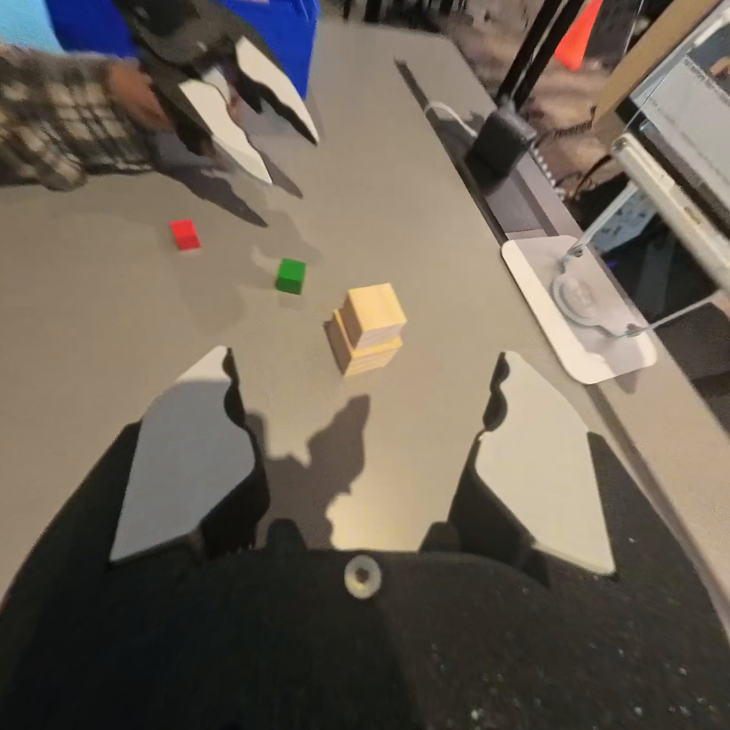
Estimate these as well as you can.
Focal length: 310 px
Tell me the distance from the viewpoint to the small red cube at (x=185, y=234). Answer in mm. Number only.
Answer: 312
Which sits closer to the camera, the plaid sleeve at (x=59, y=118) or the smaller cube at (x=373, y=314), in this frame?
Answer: smaller cube
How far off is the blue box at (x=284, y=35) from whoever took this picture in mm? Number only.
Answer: 387
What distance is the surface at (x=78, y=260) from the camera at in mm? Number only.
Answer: 297
